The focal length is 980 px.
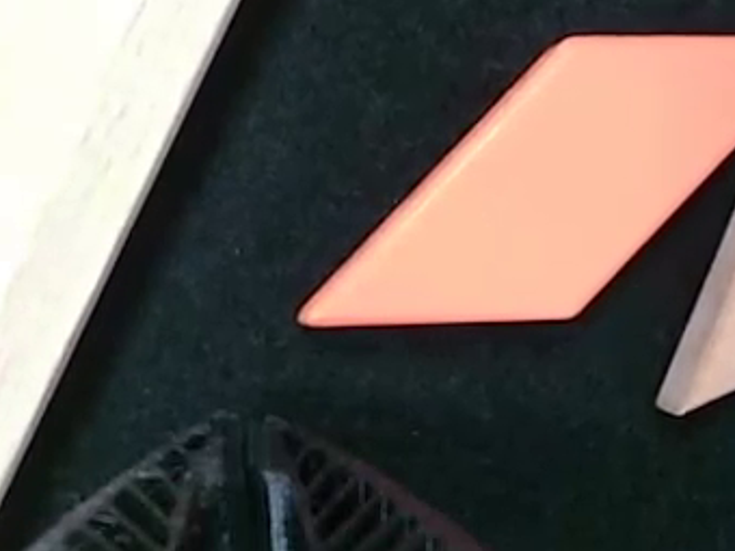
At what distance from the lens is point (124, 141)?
12.6cm

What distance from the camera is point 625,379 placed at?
0.454 feet

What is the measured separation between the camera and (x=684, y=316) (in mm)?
139

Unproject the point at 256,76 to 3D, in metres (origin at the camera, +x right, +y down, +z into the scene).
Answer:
(-0.015, -0.026, 0.129)

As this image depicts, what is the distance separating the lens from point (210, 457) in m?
0.119

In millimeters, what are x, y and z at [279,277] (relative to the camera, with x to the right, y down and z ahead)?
(-12, 0, 131)

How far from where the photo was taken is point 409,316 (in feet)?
0.422

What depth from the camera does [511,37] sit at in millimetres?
134

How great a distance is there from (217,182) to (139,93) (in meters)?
0.015

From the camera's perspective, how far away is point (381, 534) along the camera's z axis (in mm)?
107

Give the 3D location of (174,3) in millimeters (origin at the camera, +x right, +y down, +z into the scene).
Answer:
(-25, -35, 126)

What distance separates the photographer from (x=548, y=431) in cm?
13.7

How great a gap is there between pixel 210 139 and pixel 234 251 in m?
0.015

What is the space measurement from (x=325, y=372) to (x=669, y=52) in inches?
2.41

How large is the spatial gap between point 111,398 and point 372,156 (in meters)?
0.047

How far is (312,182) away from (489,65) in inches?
1.12

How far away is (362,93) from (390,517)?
5.6 centimetres

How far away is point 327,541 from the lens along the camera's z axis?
0.107m
